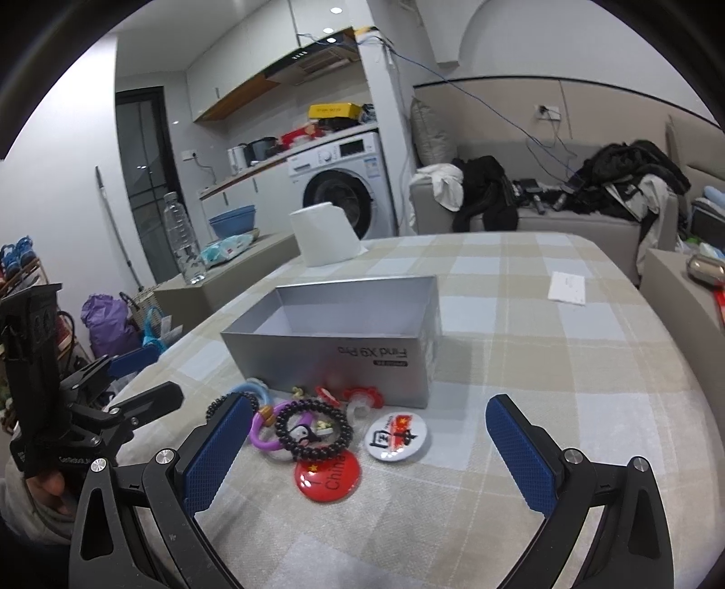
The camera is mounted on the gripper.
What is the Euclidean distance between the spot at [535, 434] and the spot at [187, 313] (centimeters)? 70.6
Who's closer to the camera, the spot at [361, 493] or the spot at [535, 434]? spot at [535, 434]
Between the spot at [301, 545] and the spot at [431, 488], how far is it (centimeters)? 8.4
